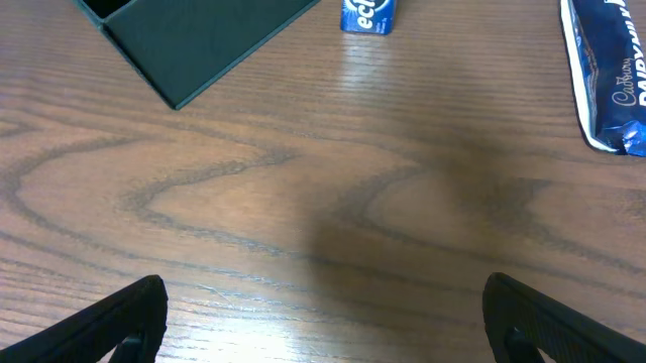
Horizontally speaking, would a leftward step take the gripper toward the dark blue chocolate bar wrapper at (600, 31)?
No

Estimate from the photo: is the matte dark square cardboard box at (183, 39) more than 400 mm from the gripper's fingertips in a straight line?
No

Would going 100 mm forward take the gripper's fingertips beyond the dark blue chocolate bar wrapper at (600, 31)?
No

